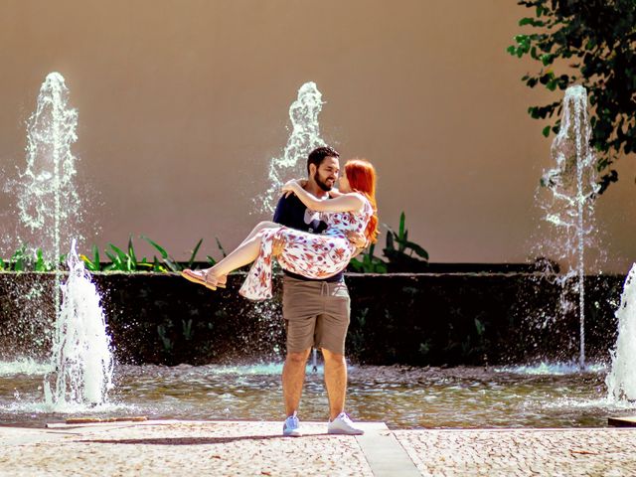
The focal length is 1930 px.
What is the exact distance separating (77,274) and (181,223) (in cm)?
571

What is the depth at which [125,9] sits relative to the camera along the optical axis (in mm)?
19142

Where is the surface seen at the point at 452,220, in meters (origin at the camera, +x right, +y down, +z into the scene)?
(1.31, -0.18, 18.86)

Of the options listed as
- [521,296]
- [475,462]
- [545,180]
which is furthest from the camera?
[545,180]

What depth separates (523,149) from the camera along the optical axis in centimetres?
1887

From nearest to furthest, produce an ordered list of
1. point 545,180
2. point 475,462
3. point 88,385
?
point 475,462 → point 88,385 → point 545,180

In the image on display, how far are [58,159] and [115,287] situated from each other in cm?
455

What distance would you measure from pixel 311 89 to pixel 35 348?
463cm

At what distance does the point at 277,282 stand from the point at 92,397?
10.3 feet

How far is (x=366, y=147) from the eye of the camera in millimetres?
18834

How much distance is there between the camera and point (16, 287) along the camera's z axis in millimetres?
15446

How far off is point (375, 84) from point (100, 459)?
38.2 feet

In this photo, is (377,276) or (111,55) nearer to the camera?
(377,276)

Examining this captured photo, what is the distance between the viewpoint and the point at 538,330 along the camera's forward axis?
14.7 meters

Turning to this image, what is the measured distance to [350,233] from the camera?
8986 mm

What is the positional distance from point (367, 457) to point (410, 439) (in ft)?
2.23

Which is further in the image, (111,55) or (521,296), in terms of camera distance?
(111,55)

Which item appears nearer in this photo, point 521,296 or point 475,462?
point 475,462

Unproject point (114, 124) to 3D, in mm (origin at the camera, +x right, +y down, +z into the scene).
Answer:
(-2002, -1121, 19056)

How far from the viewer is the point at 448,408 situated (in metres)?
11.1

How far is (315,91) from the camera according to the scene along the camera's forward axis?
18908 millimetres

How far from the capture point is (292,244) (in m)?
8.69

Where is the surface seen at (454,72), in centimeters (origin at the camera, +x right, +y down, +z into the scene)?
(135, -164, 1904)
